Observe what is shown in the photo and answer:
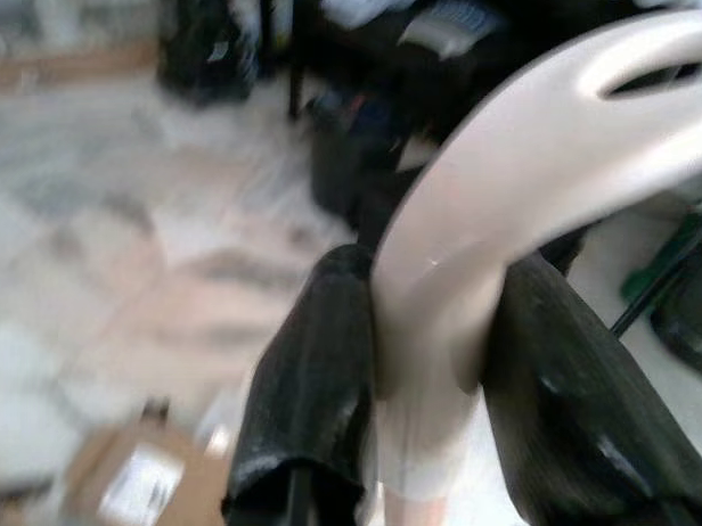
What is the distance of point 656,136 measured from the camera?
0.084m

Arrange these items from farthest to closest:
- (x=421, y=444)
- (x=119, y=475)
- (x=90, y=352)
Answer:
(x=90, y=352)
(x=119, y=475)
(x=421, y=444)

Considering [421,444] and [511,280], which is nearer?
[511,280]

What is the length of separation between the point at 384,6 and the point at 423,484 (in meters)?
1.273

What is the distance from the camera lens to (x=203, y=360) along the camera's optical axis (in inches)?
35.20

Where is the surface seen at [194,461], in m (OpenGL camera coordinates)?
(-0.243, -0.308, -0.717)

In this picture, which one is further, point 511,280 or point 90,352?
point 90,352

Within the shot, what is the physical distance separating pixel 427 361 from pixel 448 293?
0.050 feet

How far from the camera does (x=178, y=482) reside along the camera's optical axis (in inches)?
27.39

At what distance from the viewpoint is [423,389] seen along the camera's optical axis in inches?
3.15

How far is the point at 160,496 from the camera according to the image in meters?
0.678

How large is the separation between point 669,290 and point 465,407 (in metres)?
0.788

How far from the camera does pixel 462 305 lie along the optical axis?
0.066m

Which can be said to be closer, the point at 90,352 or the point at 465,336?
the point at 465,336

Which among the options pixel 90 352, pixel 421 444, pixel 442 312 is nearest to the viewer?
pixel 442 312

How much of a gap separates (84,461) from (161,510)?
0.185m

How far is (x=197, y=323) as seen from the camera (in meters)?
0.948

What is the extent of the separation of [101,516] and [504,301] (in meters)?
0.788

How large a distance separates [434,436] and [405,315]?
0.122ft

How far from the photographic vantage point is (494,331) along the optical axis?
0.070 m

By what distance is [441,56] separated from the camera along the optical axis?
103.0 cm

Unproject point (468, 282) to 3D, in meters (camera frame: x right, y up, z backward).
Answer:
(0.016, -0.003, -0.063)

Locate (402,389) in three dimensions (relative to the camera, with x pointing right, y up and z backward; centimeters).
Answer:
(0.9, -2.2, -8.0)
